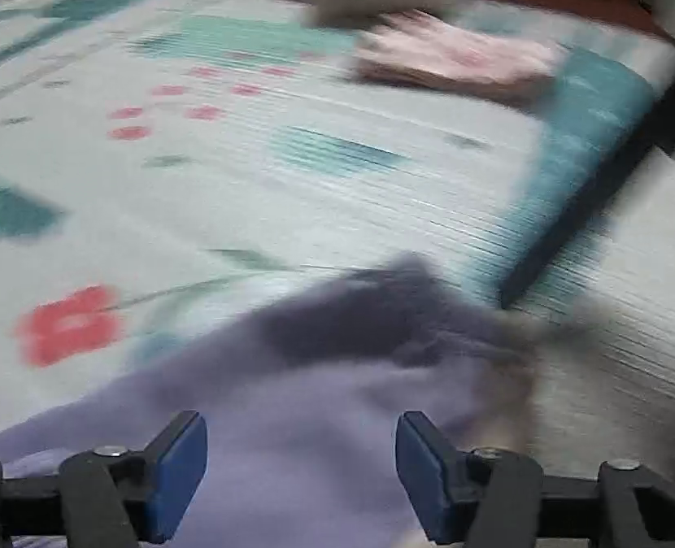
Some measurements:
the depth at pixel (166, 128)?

approximately 46.7 cm

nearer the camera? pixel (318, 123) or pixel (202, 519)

pixel (202, 519)

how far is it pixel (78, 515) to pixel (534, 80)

approximately 49.4 cm

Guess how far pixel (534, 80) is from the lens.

approximately 47.9 cm

